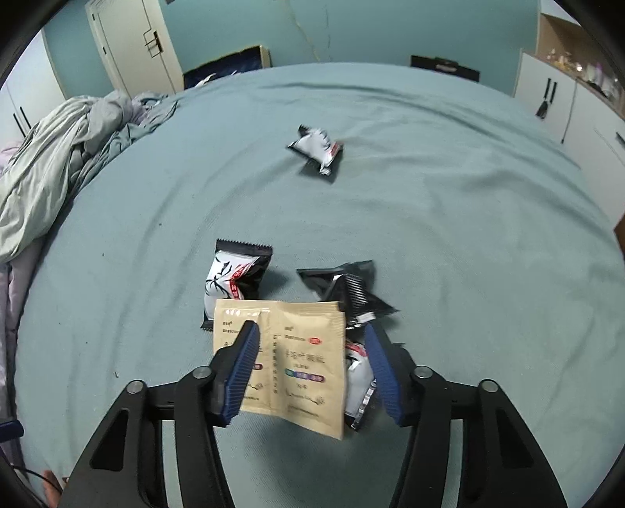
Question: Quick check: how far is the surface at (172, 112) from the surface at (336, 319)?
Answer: 68.3 centimeters.

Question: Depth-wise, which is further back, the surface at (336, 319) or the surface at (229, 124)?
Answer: The surface at (229, 124).

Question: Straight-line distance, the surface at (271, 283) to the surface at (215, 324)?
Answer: 5.6 centimeters.

